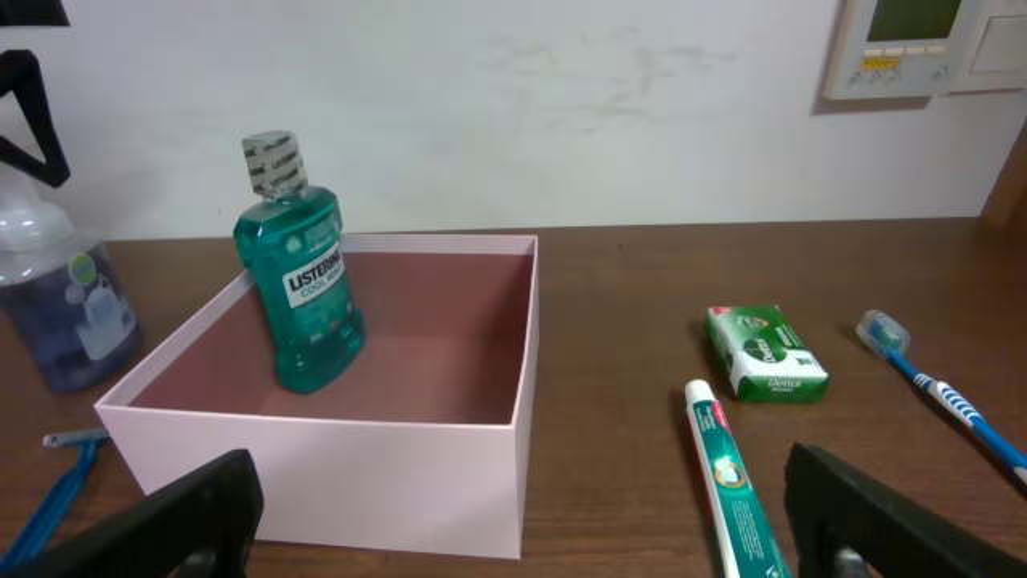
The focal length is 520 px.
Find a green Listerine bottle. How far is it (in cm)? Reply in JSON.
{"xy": [286, 233], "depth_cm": 31.6}
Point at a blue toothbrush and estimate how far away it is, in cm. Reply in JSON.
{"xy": [883, 334], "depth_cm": 39.0}
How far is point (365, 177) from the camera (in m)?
0.60
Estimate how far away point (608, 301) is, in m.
0.48
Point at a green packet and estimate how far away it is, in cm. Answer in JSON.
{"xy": [775, 371], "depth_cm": 34.0}
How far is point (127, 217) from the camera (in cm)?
63.0
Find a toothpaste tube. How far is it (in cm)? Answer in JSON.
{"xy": [750, 553], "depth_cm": 24.2}
